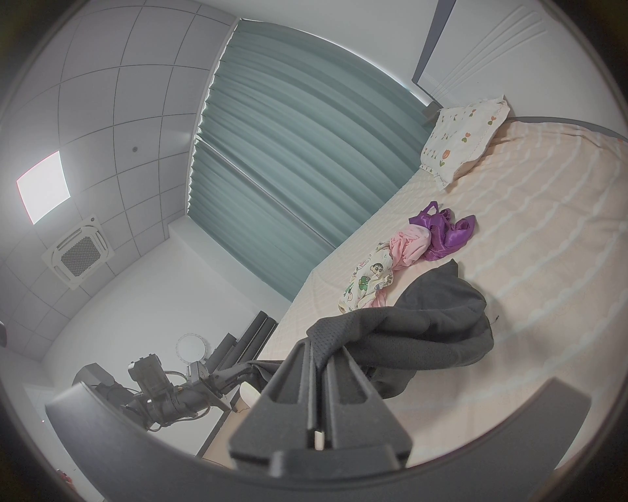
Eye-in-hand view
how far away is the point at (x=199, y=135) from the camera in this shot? 6.0 feet
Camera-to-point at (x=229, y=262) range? 9.5 feet
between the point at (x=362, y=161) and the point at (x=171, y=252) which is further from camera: the point at (x=171, y=252)
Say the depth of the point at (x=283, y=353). 2.8 feet
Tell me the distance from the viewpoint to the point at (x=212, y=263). 9.0 feet
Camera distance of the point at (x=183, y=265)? 8.8 feet
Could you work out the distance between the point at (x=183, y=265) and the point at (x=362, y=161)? 11.0 feet
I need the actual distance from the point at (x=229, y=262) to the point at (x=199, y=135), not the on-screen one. 7.1 feet
